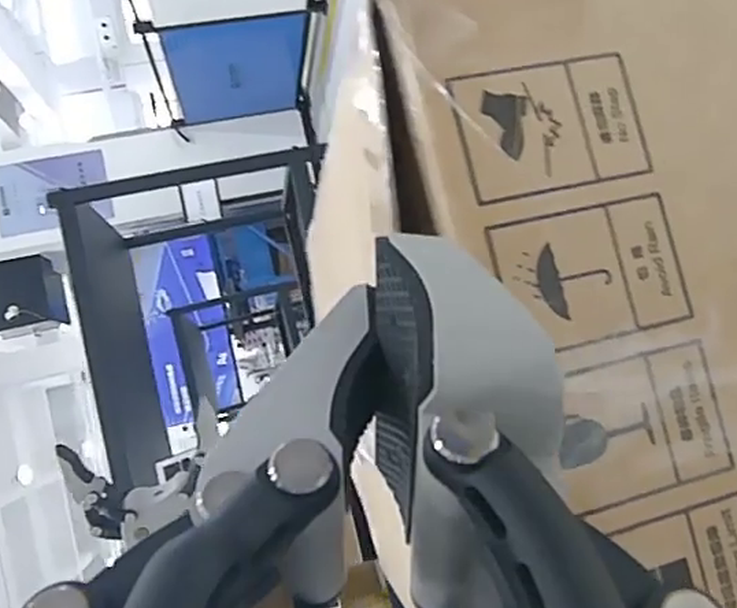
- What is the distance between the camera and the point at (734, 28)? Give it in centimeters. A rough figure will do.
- 18 cm
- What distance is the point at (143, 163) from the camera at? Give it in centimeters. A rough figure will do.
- 373 cm
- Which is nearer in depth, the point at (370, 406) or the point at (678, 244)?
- the point at (370, 406)
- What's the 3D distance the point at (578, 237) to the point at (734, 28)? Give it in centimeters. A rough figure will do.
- 8 cm
